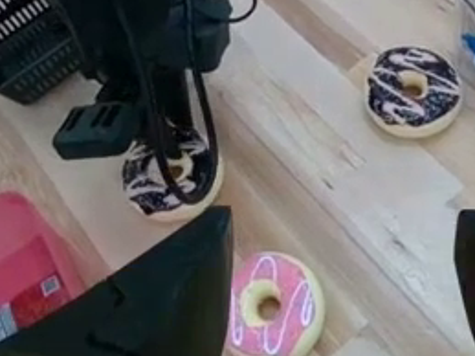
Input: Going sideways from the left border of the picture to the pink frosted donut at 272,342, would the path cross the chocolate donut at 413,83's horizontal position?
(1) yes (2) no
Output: 2
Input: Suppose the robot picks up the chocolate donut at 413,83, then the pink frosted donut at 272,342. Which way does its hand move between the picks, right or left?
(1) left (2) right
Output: 1
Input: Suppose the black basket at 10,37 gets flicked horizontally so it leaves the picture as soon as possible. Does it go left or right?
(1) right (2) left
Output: 2
